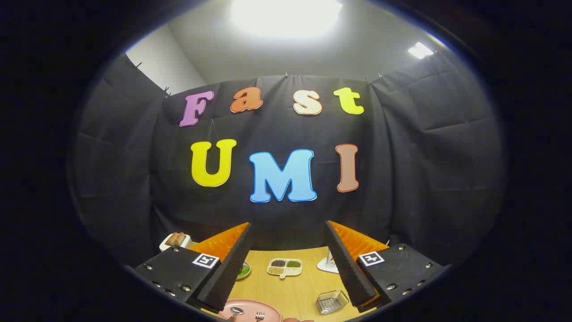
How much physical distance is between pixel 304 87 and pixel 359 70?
50.79 inches

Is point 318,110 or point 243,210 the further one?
point 318,110

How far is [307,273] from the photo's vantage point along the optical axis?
17.92 inches

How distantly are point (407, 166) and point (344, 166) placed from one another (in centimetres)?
37.4

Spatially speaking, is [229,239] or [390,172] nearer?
[229,239]

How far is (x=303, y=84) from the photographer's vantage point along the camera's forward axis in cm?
80.5

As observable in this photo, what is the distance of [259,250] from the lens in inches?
27.58

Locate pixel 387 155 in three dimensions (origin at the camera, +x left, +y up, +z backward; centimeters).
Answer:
(-57.1, 7.7, -71.9)

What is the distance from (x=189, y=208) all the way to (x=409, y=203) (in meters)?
1.23

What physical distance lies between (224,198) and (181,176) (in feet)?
1.04

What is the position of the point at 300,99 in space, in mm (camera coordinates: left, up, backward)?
(-64, 465, -796)

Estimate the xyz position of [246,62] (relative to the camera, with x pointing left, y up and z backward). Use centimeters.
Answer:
(54.4, 149.8, -131.5)

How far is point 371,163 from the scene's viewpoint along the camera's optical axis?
2.547ft

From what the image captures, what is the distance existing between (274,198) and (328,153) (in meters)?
0.40

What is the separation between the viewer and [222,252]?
7.8 centimetres

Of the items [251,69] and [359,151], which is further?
[251,69]

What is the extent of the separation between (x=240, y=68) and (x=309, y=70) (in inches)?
34.96

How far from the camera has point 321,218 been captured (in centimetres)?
74.3

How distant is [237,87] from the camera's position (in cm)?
78.0

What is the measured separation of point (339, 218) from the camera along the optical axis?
0.75m

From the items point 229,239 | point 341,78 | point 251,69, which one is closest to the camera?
point 229,239

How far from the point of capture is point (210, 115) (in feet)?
2.45

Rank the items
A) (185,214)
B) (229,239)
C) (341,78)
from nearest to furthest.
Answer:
(229,239) → (185,214) → (341,78)
